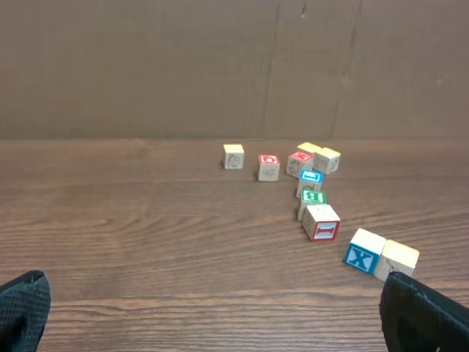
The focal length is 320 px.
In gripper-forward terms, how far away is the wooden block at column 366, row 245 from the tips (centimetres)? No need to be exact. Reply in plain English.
The fingertips would draw even with the wooden block at column 366, row 245 after a forward move of 18 centimetres.
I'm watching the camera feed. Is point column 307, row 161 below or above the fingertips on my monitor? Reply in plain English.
Point column 307, row 161 appears above the fingertips in the 2D image.
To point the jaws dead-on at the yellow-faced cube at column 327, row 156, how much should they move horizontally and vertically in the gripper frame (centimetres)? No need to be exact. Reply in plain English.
The in-plane displacement from the gripper axis to the yellow-faced cube at column 327, row 156 amounts to 18 centimetres right and 12 centimetres down.
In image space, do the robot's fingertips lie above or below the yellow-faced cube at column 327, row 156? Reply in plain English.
In the picture, the robot's fingertips are below the yellow-faced cube at column 327, row 156.
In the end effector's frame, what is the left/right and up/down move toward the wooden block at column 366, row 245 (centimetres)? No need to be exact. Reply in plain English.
The alignment correction needed for the wooden block at column 366, row 245 in the gripper's own frame is 16 centimetres right and 13 centimetres down.
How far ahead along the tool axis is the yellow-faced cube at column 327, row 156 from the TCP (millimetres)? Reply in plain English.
In the gripper's forward direction, the gap from the tips to the yellow-faced cube at column 327, row 156 measures 387 millimetres.
